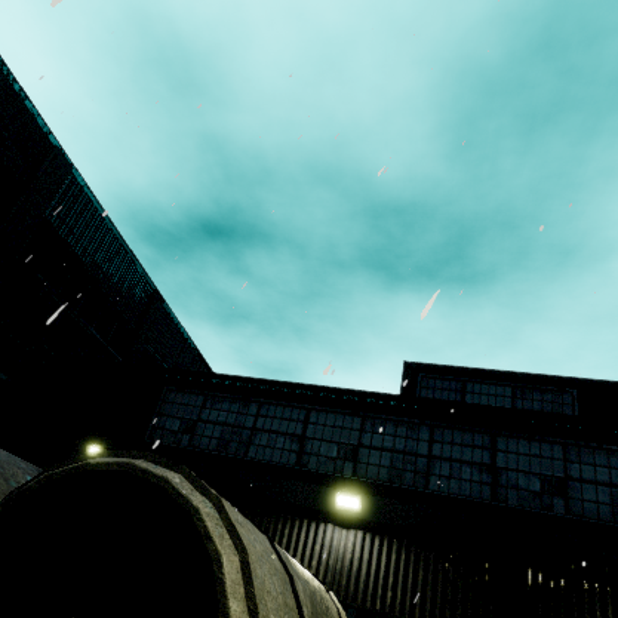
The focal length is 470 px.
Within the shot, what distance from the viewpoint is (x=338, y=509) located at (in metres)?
9.24

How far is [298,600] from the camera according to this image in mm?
3251

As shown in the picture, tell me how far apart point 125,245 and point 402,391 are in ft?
44.1

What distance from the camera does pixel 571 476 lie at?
30.1ft

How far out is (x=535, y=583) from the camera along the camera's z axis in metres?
8.07

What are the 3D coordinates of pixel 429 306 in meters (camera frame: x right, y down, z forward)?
(0.65, 0.00, 2.73)

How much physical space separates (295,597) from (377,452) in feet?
22.9

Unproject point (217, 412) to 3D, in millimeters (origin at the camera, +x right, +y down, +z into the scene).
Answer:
(-2256, 2554, 11128)

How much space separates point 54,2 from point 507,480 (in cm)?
994

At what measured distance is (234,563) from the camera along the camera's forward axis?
2.39 meters

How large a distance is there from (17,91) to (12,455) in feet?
49.6

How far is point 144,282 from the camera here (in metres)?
22.0

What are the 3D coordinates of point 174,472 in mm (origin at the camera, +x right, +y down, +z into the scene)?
(-841, 1018, 2786)

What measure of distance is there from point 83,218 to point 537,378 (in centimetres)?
1645

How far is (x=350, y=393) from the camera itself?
1059 centimetres

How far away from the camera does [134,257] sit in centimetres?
2079

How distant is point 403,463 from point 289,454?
7.96 ft

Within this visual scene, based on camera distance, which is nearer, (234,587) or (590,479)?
(234,587)

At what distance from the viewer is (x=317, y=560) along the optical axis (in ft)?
28.6

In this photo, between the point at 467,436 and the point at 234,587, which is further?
the point at 467,436
